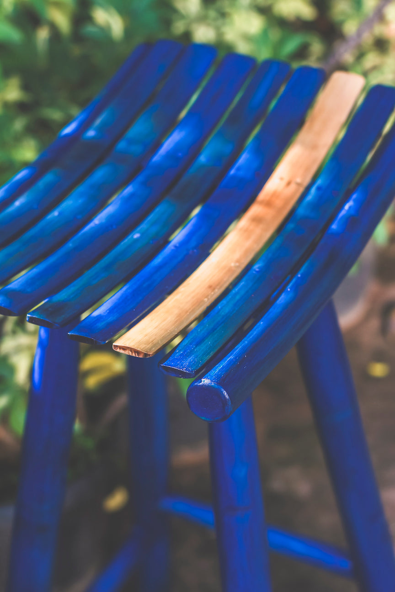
Query: For a two-finger grasp, how wide is the curved wooden stick at 250,223?
Result: Close to 3.0 centimetres.
Query: In this image, is the blurred leaf at 100,368 narrower than 3 centimetres?
Result: No
Query: How long is the cut end of slat at 130,350 in reality?
Result: It's 3.0 centimetres long.
Query: Quick check: how far is the cut end of slat at 130,350 from the curved wooden stick at 250,223?
Result: Somewhere around 19.3 centimetres.
Query: Which one is deeper in the image, the foot rest bar at 274,537 or the blurred leaf at 100,368?
Result: Farther: the blurred leaf
